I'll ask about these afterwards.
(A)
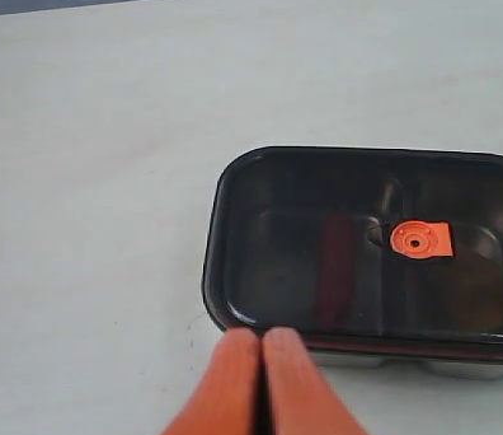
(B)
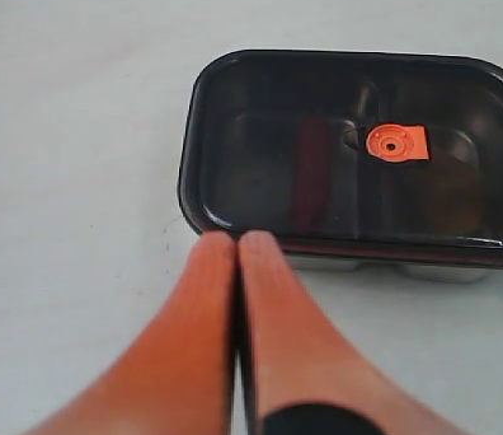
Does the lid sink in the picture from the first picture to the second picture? no
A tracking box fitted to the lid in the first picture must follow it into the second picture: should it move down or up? up
